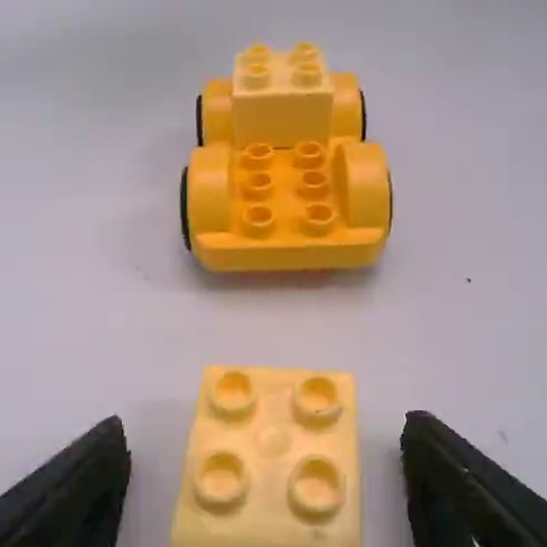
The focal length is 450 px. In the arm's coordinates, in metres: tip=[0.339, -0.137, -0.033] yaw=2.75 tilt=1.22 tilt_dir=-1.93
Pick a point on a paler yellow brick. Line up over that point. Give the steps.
Paler yellow brick: pixel (283, 114)
Spot straight below the gripper: (266, 439)
Offset right in the image ≈ 0.008 m
Offset up in the image ≈ 0.092 m
Image right, in the arm's axes = (cos(yaw), sin(yaw)) = (cos(2.75), sin(2.75)) = (-0.924, 0.382)
Image up, in the arm's axes = (-sin(yaw), cos(yaw)) = (-0.382, -0.924)
Move = offset right × image right + offset up × image up = 0.008 × (-0.924, 0.382) + 0.092 × (-0.382, -0.924) = (-0.043, -0.082) m
Target = tip + move = (0.339, -0.137) + (-0.043, -0.082) = (0.296, -0.219) m
Length of the move = √((-0.043)² + (-0.082)²) = 0.093 m
Lined up before the move (within 0.02 m)? 0.093 ≥ 0.02, so no
